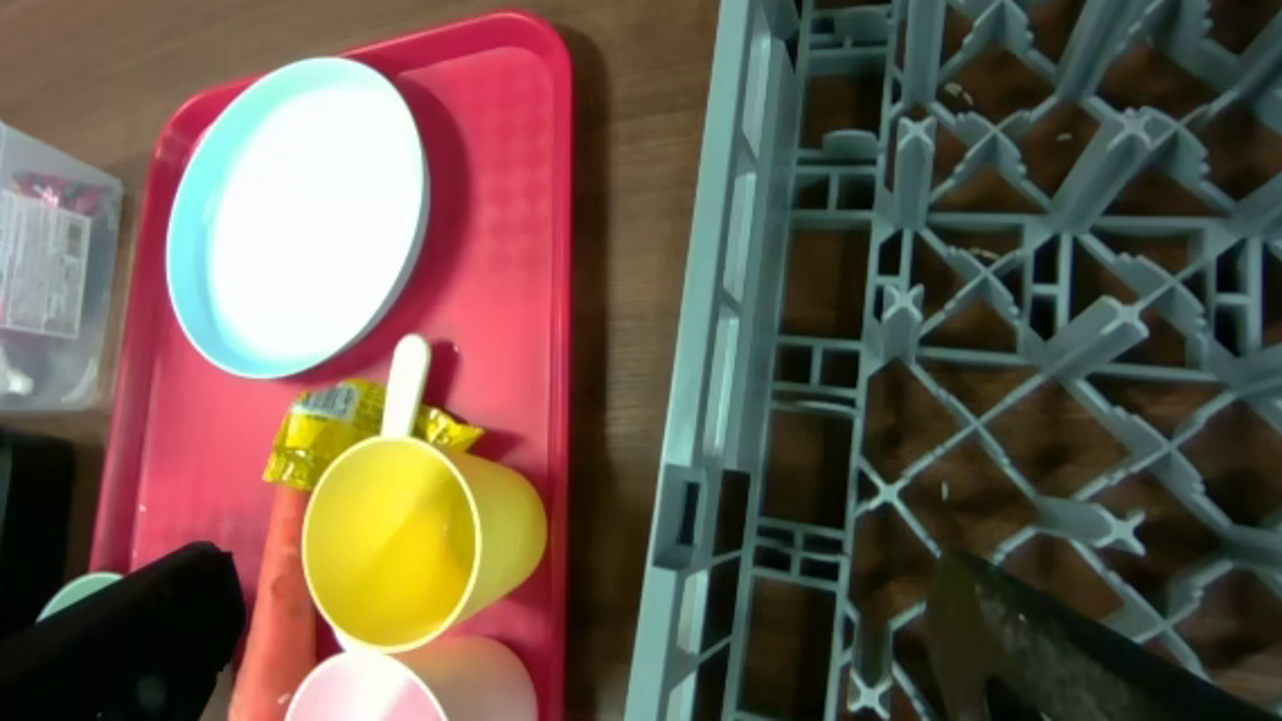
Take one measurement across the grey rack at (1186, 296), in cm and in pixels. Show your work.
Physical span ≈ 18.8 cm
Edge pixels: (681, 315), (1260, 315)
Span in the image = 1260 - 681 = 579 px
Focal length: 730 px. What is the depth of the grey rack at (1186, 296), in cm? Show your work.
Distance = focal length × physical span / span in the image = 730 × 18.8 / 579 = 23.7 cm
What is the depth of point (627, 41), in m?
0.366
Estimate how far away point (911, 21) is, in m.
0.242
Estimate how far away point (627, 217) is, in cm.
34.6
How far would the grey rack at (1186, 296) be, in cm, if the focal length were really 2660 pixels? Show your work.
Distance = focal length × physical span / span in the image = 2660 × 18.8 / 579 = 86.4 cm
